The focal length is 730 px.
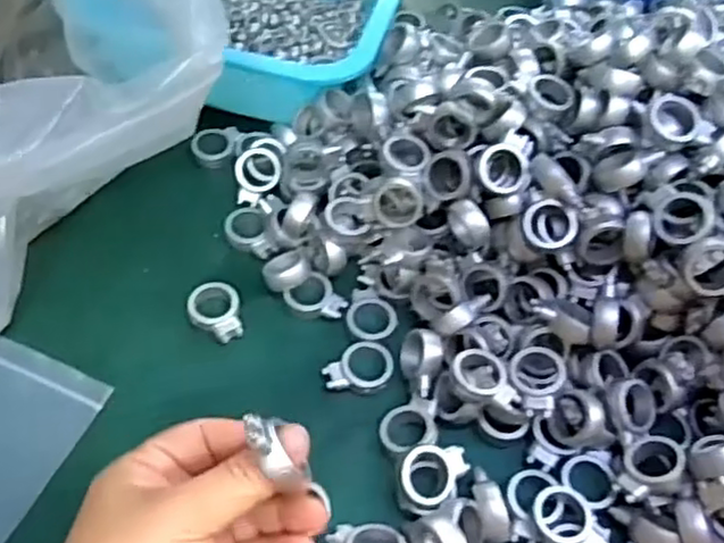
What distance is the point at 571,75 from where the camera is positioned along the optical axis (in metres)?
0.403

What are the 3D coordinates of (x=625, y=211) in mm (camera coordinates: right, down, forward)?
(133, -31, 372)

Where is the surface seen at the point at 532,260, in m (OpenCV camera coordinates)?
(0.088, -0.006, 0.379)

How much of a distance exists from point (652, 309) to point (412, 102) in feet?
0.536

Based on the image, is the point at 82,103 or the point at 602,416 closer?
the point at 82,103

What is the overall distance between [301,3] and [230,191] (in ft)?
0.581

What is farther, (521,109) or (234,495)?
(521,109)

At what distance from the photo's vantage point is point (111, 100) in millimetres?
298

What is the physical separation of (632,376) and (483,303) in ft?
0.264

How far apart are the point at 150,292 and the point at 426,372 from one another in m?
0.152

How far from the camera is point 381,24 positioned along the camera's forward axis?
426mm

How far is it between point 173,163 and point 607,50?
0.255 meters

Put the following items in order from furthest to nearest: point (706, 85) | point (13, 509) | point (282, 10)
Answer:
point (282, 10) → point (706, 85) → point (13, 509)

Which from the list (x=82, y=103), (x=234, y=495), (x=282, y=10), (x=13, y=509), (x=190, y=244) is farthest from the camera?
(x=282, y=10)

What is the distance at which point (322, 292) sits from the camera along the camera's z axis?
0.395 meters

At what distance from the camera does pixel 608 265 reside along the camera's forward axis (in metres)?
0.374

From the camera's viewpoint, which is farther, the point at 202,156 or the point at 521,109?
the point at 202,156

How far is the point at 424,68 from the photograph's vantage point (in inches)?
16.70

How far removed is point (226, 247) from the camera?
1.351 feet

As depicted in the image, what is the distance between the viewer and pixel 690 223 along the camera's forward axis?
1.166 feet

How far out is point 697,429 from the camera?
0.361 m

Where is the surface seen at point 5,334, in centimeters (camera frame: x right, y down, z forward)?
(-18.1, 3.1, 37.1)

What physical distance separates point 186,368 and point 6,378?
3.40 inches
